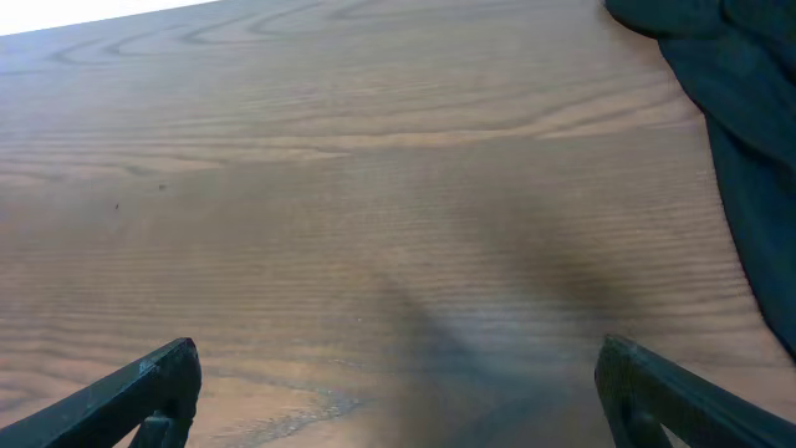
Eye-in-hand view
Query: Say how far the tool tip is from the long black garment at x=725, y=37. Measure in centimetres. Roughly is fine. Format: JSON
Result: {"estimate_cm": 37}
